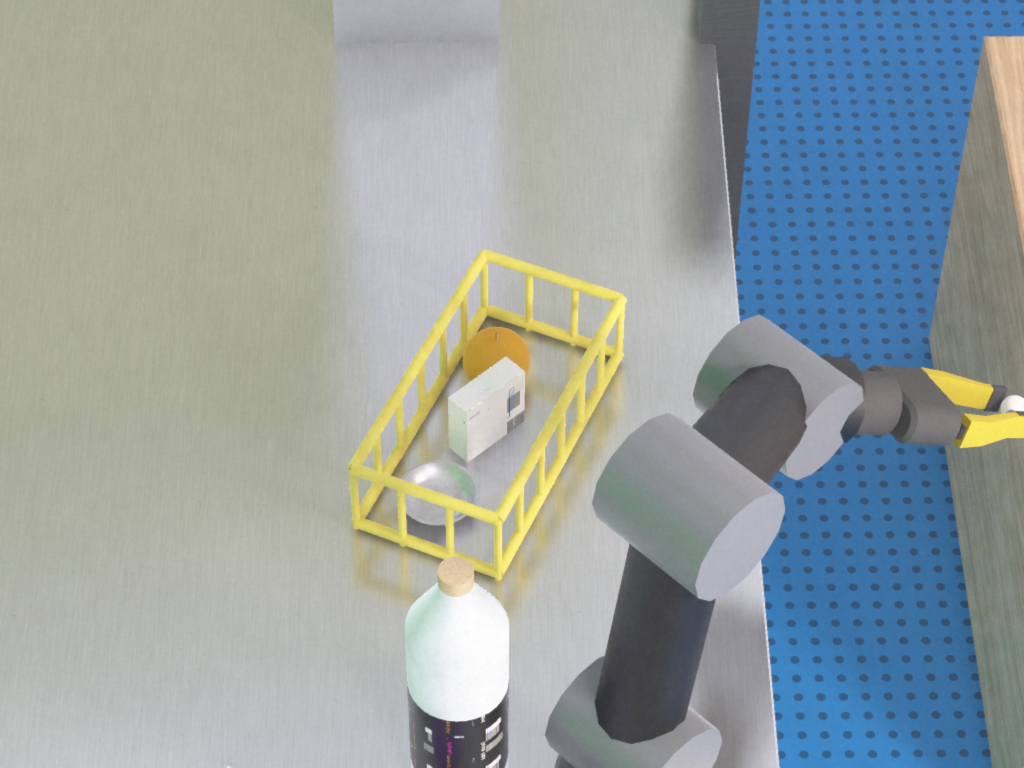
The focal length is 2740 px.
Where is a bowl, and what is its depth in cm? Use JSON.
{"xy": [443, 483], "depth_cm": 269.6}
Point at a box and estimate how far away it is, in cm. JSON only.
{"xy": [486, 409], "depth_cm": 268.3}
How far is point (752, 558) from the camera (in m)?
2.20
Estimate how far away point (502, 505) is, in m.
2.56
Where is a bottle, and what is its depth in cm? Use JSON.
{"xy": [457, 673], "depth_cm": 228.2}
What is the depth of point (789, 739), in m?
3.48
